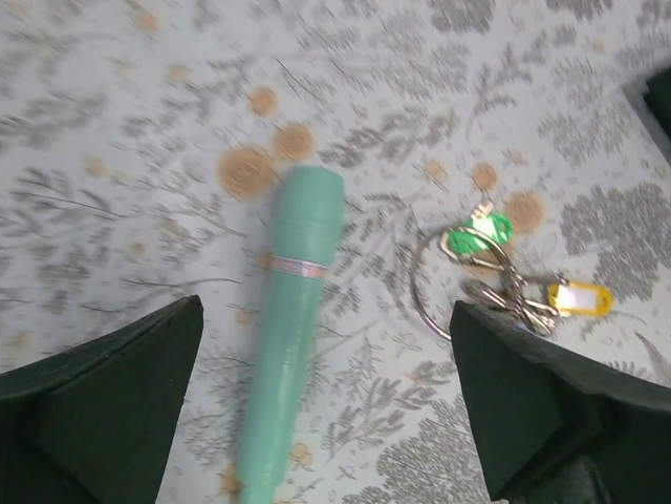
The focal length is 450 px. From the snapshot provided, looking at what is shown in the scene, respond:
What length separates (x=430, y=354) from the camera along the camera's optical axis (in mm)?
315

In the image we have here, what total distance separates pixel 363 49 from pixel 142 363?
0.303 m

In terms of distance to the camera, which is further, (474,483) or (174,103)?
(174,103)

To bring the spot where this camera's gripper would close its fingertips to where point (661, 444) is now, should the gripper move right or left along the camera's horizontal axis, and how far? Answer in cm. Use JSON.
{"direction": "right", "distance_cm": 4.5}

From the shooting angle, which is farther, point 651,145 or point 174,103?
point 651,145

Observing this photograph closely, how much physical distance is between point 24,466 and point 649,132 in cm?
42.3

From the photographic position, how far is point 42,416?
0.070 metres

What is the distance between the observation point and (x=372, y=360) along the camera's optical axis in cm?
31.2

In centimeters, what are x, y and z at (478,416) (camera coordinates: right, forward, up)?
(3.9, 12.4, -4.5)

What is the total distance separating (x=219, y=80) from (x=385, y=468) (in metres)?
0.299

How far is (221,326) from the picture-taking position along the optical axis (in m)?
0.308

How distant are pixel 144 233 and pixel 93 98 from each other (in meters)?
0.107

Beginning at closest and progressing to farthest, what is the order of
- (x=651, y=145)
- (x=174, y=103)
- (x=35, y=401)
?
(x=35, y=401), (x=174, y=103), (x=651, y=145)

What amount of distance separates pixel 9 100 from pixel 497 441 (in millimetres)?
378

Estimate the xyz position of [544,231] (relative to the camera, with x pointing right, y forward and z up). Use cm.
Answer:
(15.4, 33.2, 1.5)

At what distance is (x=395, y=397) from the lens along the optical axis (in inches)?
12.20

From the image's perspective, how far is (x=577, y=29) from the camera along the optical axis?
35.6 cm

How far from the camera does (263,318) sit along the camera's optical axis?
286 millimetres

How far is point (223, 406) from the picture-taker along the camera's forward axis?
0.989ft

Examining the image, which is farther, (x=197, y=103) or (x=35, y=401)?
(x=197, y=103)

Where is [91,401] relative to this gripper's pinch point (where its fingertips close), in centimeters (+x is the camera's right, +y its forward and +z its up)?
(-4.2, -6.5, -0.8)

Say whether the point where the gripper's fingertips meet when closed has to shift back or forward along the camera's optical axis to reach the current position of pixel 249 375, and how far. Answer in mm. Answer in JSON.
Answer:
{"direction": "forward", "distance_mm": 156}

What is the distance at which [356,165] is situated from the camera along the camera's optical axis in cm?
32.9

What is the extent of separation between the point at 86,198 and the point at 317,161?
16.5cm

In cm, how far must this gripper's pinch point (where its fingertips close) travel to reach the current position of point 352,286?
16.9

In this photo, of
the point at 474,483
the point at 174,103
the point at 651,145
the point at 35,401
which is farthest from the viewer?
the point at 651,145

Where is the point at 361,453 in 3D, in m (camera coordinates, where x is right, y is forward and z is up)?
(0.017, 0.303, -0.136)
